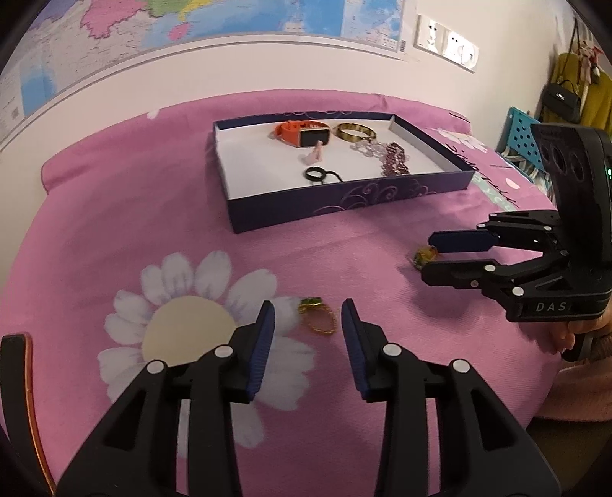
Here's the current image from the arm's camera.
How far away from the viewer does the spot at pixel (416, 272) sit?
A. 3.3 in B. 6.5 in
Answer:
B.
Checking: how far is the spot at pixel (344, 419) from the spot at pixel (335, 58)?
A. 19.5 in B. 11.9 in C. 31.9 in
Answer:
A.
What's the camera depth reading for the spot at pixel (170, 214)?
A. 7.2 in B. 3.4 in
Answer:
A.
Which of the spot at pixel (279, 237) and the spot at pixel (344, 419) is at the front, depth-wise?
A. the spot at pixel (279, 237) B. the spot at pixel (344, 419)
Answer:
B.
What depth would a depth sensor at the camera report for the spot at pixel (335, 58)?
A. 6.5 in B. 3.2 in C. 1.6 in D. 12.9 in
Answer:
D.
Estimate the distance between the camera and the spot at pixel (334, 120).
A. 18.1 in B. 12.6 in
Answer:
B.
